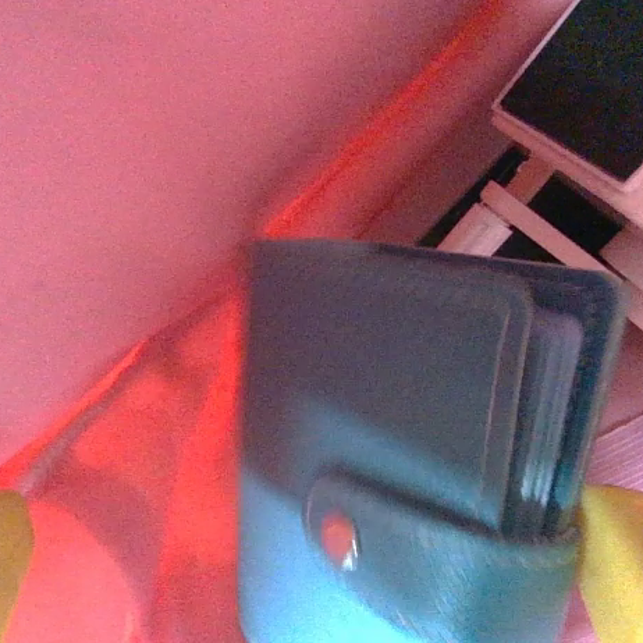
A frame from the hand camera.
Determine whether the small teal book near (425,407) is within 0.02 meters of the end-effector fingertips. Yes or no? No
